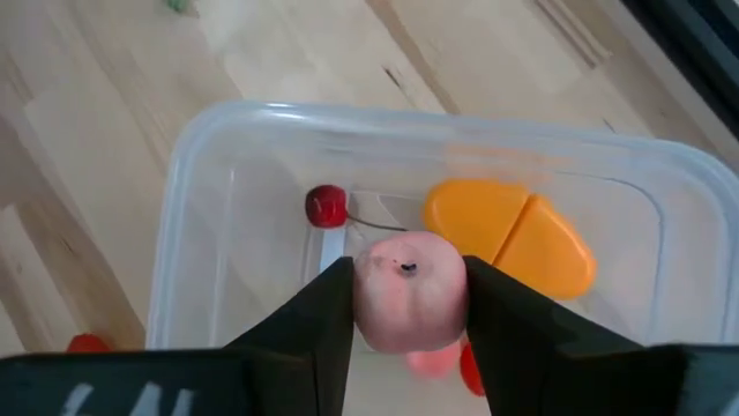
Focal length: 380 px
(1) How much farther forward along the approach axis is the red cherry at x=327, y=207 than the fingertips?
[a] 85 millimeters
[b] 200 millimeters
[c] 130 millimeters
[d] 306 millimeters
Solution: [a]
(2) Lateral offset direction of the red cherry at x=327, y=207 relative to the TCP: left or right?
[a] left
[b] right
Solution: [a]
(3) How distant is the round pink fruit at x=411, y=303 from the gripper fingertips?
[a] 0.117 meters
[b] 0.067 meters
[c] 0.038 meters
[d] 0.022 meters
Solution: [d]
